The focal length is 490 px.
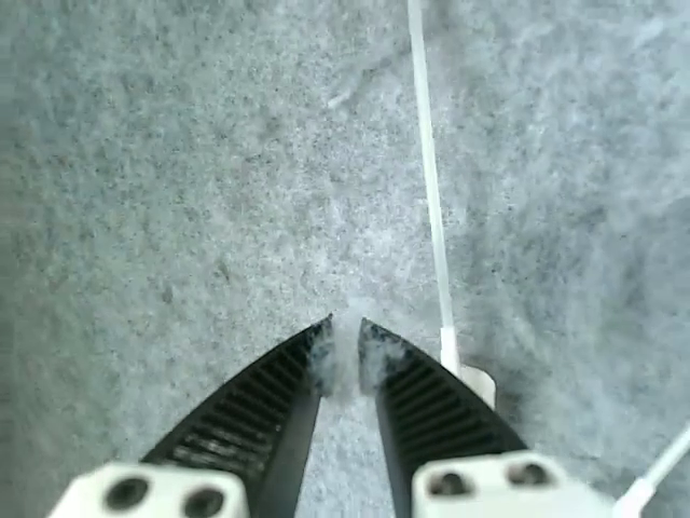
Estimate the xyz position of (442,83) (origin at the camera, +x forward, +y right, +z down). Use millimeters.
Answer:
(130, 26, -47)

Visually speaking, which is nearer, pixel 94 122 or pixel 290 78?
pixel 290 78

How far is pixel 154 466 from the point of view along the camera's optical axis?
7.9cm

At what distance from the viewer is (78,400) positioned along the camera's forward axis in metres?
0.21

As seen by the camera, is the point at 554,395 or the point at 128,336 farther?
the point at 128,336

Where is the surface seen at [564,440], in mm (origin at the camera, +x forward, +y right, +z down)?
(147, 66, 54)

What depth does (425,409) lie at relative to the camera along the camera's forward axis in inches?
3.87

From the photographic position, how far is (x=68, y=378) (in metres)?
0.21

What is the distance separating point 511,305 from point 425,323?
0.03 metres

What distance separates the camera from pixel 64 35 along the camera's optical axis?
0.16 meters

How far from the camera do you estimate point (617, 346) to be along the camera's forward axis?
0.442ft

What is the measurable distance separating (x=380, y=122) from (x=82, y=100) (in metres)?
0.10

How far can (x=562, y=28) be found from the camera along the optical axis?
11.8 cm

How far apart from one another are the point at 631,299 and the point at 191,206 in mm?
136

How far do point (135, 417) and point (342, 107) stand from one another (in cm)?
15.1

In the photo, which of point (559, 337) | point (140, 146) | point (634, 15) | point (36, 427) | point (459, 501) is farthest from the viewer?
point (36, 427)

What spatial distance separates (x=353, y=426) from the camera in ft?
0.56

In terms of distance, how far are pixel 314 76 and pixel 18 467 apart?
236 millimetres

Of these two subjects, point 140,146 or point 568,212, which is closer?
point 568,212

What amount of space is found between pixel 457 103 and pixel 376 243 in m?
0.05

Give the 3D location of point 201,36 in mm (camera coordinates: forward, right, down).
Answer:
(148, -44, -67)

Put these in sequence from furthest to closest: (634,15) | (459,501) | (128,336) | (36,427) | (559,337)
1. (36,427)
2. (128,336)
3. (559,337)
4. (634,15)
5. (459,501)

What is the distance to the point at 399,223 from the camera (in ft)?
0.47
